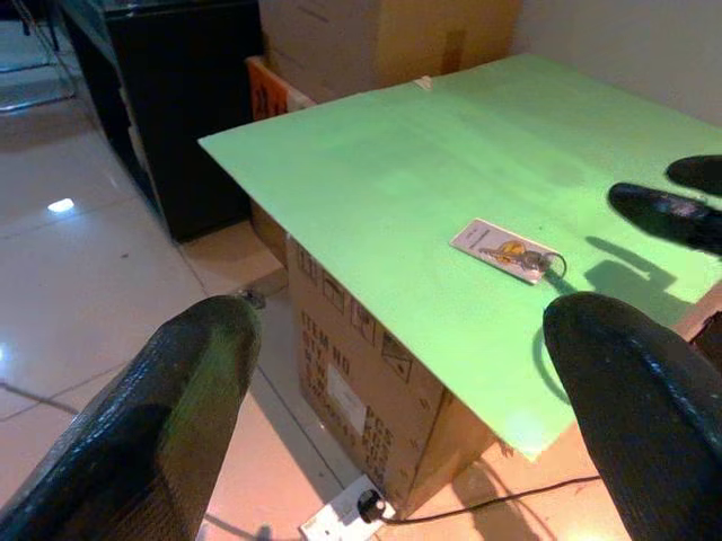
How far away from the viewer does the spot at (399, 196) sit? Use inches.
17.5in.
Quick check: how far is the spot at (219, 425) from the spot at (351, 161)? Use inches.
17.0in.
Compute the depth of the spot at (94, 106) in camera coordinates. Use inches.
45.3in.
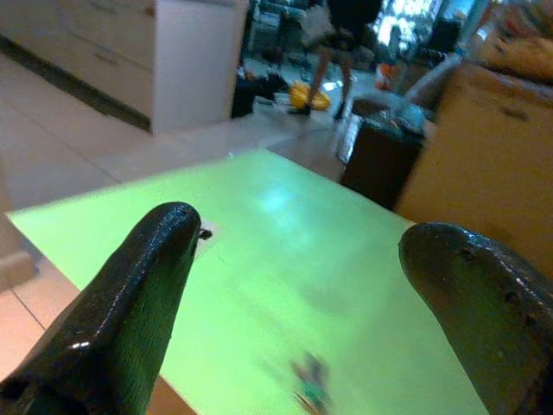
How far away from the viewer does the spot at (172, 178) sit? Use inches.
21.4in.
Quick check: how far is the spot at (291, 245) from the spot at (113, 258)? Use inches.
15.6in.
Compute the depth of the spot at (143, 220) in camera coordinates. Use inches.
3.4in.
